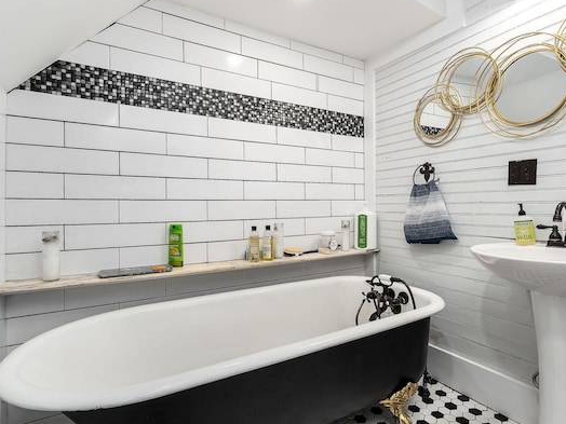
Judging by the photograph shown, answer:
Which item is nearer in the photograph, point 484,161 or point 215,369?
point 215,369

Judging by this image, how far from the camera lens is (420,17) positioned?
2.05 metres

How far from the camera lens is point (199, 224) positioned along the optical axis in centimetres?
204

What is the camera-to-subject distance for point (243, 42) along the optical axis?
2177mm

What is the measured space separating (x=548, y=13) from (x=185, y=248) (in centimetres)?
231

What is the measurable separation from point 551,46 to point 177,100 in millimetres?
2011

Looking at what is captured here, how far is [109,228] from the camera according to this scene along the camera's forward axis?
5.92 ft

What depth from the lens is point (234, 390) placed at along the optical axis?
1.11 metres

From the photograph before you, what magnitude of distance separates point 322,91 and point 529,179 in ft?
5.03

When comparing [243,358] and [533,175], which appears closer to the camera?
[243,358]

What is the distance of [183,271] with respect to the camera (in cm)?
181

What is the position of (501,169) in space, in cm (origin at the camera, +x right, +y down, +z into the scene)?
(124, -24, 175)

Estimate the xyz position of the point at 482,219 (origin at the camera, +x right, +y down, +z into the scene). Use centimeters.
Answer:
(119, 5, 184)

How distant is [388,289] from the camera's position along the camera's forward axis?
6.22ft

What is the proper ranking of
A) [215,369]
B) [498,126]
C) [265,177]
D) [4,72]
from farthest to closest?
1. [265,177]
2. [498,126]
3. [4,72]
4. [215,369]

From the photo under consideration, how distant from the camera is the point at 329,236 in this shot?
2406mm

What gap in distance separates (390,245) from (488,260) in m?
1.15

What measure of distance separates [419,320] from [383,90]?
1.79 metres

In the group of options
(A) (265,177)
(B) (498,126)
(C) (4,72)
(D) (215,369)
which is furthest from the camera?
(A) (265,177)

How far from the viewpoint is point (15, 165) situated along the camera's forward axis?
1.63 meters

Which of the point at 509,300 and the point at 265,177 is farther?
the point at 265,177

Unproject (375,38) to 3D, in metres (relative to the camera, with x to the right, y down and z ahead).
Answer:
(0.68, -1.27, 2.33)

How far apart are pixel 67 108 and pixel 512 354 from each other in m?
2.71
